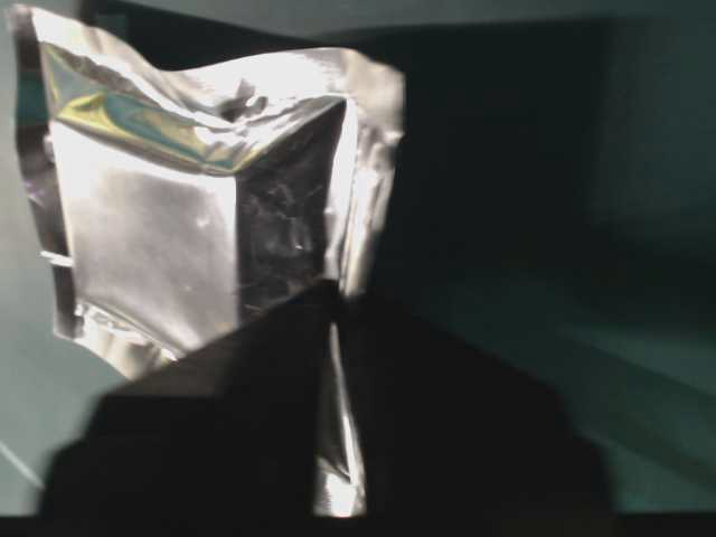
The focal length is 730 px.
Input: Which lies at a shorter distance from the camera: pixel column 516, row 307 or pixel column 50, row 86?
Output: pixel column 516, row 307
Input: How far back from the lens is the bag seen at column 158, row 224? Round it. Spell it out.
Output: nineteen centimetres
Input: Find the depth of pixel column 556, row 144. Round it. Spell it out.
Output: twelve centimetres
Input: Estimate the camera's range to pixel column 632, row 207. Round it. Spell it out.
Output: twelve centimetres
